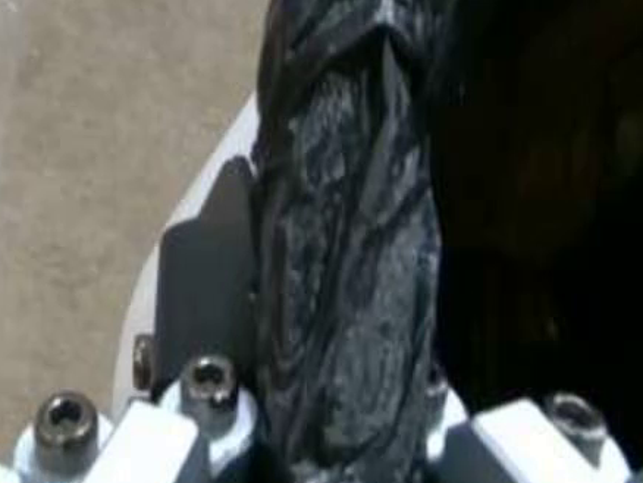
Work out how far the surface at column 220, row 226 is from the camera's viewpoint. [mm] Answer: 106 mm
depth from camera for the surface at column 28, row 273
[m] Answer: 0.53 m
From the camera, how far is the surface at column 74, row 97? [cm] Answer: 63 cm
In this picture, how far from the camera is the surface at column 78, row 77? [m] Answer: 0.64 m
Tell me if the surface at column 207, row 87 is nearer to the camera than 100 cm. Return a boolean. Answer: true
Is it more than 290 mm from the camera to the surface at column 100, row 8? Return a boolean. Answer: true
